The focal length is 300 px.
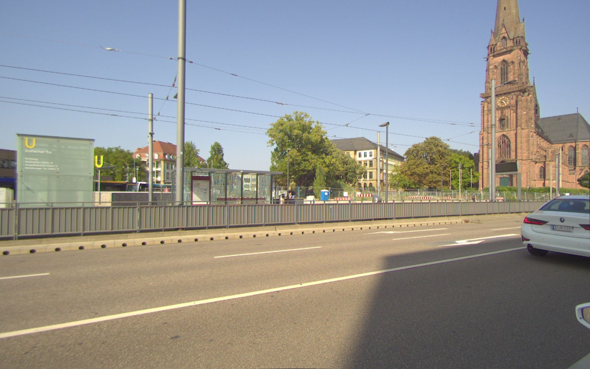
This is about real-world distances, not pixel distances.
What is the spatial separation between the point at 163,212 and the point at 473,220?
16.3 meters

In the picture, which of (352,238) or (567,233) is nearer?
(567,233)

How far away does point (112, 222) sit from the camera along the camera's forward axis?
358 inches

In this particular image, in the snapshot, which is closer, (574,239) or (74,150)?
(574,239)

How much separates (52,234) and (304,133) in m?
64.2

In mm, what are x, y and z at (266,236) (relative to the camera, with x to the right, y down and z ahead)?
(-1073, 1646, 10433)

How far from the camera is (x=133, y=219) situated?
939cm

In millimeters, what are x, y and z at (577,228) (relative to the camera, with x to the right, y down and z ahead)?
(5076, 719, 5479)

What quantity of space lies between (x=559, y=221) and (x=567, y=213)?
1.63ft

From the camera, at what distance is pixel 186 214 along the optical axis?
33.3 ft

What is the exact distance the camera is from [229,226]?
10.9 m

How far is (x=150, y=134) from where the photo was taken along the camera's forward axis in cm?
1919

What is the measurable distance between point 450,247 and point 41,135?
808 inches

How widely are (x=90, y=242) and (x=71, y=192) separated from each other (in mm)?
11863

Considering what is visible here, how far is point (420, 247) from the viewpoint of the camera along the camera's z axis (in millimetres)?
8112

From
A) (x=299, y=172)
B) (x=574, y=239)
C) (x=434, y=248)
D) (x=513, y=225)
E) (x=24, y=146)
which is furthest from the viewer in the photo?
(x=299, y=172)

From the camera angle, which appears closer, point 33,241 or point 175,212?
point 33,241

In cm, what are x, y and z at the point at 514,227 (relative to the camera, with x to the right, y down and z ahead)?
(453, 81, 632)

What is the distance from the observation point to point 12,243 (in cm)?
781

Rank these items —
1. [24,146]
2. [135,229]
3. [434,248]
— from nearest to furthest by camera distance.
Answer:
[434,248], [135,229], [24,146]

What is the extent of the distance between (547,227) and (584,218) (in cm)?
59

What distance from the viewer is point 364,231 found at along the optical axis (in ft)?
39.5

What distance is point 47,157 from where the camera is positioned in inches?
662
